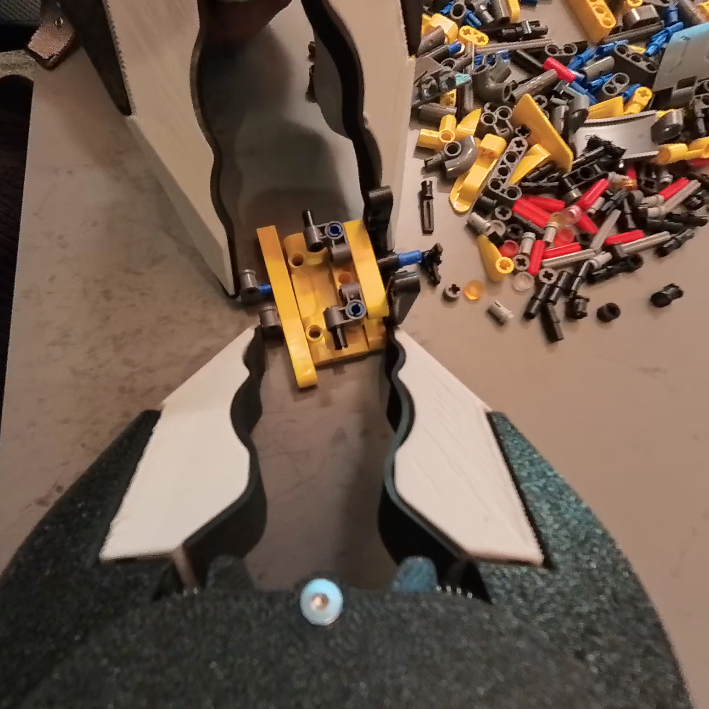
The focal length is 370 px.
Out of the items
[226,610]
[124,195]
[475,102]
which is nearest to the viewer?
[226,610]

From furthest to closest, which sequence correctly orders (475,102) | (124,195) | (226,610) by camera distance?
1. (475,102)
2. (124,195)
3. (226,610)

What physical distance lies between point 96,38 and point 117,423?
123 millimetres

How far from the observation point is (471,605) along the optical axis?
5.2cm

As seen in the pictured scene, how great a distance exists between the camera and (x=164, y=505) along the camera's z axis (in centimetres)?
6.6

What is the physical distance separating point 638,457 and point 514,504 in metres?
0.116

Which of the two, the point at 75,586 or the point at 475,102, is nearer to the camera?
the point at 75,586

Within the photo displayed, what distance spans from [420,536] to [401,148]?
129 millimetres

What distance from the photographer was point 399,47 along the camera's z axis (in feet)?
0.408

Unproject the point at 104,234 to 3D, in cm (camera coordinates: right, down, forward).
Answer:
(-11.2, -5.3, 15.9)

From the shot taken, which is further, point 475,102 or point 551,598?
point 475,102

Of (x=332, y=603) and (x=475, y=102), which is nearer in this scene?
(x=332, y=603)

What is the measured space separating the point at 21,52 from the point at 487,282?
37.9 centimetres

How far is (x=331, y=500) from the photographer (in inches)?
5.51

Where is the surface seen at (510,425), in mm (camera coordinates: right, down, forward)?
(37, 17, 91)

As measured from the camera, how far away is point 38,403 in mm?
139

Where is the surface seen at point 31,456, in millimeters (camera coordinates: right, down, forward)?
(-126, 40, 134)

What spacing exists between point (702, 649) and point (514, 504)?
0.138 metres

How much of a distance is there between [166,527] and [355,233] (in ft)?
0.381

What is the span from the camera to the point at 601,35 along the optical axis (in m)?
0.199

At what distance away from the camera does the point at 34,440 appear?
5.34 inches

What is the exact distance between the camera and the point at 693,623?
5.48 inches

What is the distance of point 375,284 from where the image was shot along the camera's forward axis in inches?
5.44
